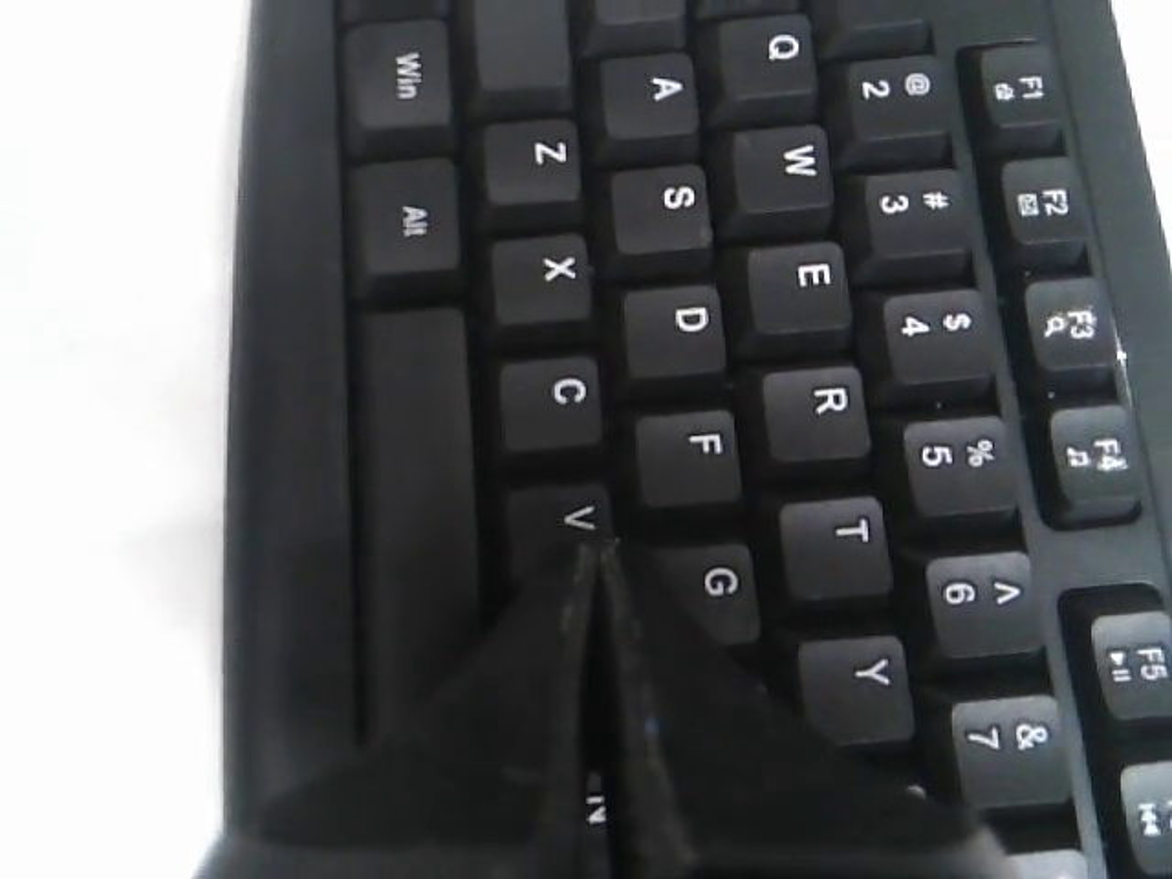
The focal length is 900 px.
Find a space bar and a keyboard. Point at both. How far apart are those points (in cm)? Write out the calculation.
Space bar: at (412, 420), depth: about 13.1 cm
Keyboard: at (779, 293), depth: about 13.3 cm
Offset across the image: about 5.7 cm
Depth offset = 13.3 - 13.1 = 0.2 cm
Total distance = sqrt(offset across the image^2 + depth offset^2) = sqrt(5.7^2 + 0.2^2) = 5.7 cm
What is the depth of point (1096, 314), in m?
0.132
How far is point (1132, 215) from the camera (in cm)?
13.8
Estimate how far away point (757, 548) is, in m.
0.127
